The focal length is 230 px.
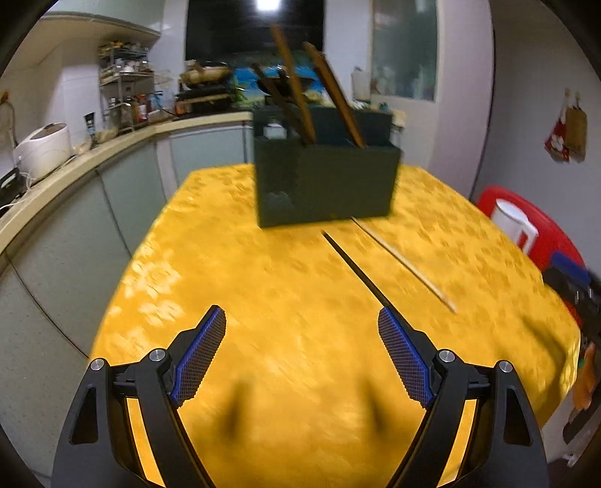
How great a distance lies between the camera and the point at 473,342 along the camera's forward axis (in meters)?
0.171

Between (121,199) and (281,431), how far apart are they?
87.9 centimetres

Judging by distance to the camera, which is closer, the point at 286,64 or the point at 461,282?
the point at 286,64

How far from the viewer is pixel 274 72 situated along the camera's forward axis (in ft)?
3.785

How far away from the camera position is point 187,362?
7.1 centimetres

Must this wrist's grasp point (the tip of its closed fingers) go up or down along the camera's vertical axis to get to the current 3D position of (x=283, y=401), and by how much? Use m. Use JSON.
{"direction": "down", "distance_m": 0.076}

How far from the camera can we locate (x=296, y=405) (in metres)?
0.141

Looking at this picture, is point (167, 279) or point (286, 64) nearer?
point (286, 64)

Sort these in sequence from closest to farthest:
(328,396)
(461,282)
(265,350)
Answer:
(328,396) → (265,350) → (461,282)

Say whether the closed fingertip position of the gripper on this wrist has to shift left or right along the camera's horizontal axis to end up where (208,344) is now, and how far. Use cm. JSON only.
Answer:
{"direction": "left", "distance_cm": 4.1}

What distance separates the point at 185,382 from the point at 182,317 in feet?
0.499

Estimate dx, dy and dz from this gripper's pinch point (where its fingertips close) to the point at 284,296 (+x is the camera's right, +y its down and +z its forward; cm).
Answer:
(-1.5, 1.2, 9.5)

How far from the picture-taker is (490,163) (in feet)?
5.043

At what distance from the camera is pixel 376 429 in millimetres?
122

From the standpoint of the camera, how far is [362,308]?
21.5 centimetres

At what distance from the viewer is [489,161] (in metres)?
1.536

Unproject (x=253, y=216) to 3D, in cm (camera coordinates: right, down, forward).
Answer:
(-7.1, -5.1, 34.9)

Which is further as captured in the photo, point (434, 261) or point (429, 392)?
point (434, 261)

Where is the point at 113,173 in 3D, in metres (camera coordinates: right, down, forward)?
(-0.647, -0.265, 0.579)

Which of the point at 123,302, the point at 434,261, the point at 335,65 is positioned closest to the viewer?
the point at 123,302

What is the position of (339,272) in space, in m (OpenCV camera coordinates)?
(0.044, 0.025, 0.255)

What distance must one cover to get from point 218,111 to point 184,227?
937 mm

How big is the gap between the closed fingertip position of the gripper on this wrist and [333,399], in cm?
8.2

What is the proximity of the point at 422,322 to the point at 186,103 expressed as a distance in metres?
1.237

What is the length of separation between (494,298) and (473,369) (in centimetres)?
23.6

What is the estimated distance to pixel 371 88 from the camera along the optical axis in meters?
1.201

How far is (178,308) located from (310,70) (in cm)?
155.8
